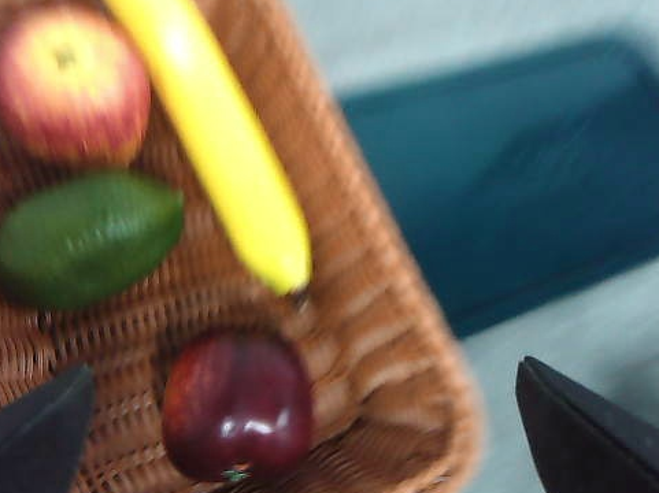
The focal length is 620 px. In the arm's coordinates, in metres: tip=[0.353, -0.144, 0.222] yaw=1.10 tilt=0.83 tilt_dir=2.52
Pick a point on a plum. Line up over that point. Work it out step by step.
Plum: at (239, 403)
Where the gripper would land: (257, 457)
Gap right in the picture ≈ -0.008 m
Gap up in the picture ≈ 0.018 m
Picture right, in the arm's axes = (cos(yaw), sin(yaw)) = (cos(1.10), sin(1.10)) = (0.454, 0.891)
Picture up, in the arm's axes = (-sin(yaw), cos(yaw)) = (-0.891, 0.454)
Move = gap right × picture right + gap up × picture up = -0.008 × (0.454, 0.891) + 0.018 × (-0.891, 0.454) = (-0.020, 0.001) m
Goal = tip + move = (0.353, -0.144) + (-0.020, 0.001) = (0.333, -0.143) m
Length of the move = √((-0.020)² + 0.001²) = 0.02002 m
Lined up to begin with (within 0.02 m)? 0.02002 ≥ 0.02, so no
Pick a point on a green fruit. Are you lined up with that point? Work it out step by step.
Green fruit: at (85, 240)
Where the gripper would land: (257, 457)
Gap right in the picture ≈ -0.075 m
Gap up in the picture ≈ 0.084 m
Picture right, in the arm's axes = (cos(yaw), sin(yaw)) = (cos(1.10), sin(1.10)) = (0.454, 0.891)
Picture up, in the arm's axes = (-sin(yaw), cos(yaw)) = (-0.891, 0.454)
Move = gap right × picture right + gap up × picture up = -0.075 × (0.454, 0.891) + 0.084 × (-0.891, 0.454) = (-0.109, -0.029) m
Goal = tip + move = (0.353, -0.144) + (-0.109, -0.029) = (0.244, -0.173) m
Length of the move = √((-0.109)² + (-0.029)²) = 0.113 m
Lined up (within 0.02 m)? 0.113 ≥ 0.02, so no
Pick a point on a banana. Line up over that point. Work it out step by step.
Banana: at (203, 107)
Where the gripper would land: (257, 457)
Gap right in the picture ≈ -0.032 m
Gap up in the picture ≈ 0.160 m
Picture right, in the arm's axes = (cos(yaw), sin(yaw)) = (cos(1.10), sin(1.10)) = (0.454, 0.891)
Picture up, in the arm's axes = (-sin(yaw), cos(yaw)) = (-0.891, 0.454)
Move = gap right × picture right + gap up × picture up = -0.032 × (0.454, 0.891) + 0.160 × (-0.891, 0.454) = (-0.157, 0.044) m
Goal = tip + move = (0.353, -0.144) + (-0.157, 0.044) = (0.196, -0.100) m
Length of the move = √((-0.157)² + 0.044²) = 0.163 m
Lined up to begin with (within 0.02 m)? 0.163 ≥ 0.02, so no
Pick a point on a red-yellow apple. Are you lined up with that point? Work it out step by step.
Red-yellow apple: at (73, 85)
Where the gripper would land: (257, 457)
Gap right in the picture ≈ -0.087 m
Gap up in the picture ≈ 0.149 m
Picture right, in the arm's axes = (cos(yaw), sin(yaw)) = (cos(1.10), sin(1.10)) = (0.454, 0.891)
Picture up, in the arm's axes = (-sin(yaw), cos(yaw)) = (-0.891, 0.454)
Move = gap right × picture right + gap up × picture up = -0.087 × (0.454, 0.891) + 0.149 × (-0.891, 0.454) = (-0.172, -0.010) m
Goal = tip + move = (0.353, -0.144) + (-0.172, -0.010) = (0.181, -0.154) m
Length of the move = √((-0.172)² + (-0.010)²) = 0.172 m
Lined up (within 0.02 m)? 0.172 ≥ 0.02, so no
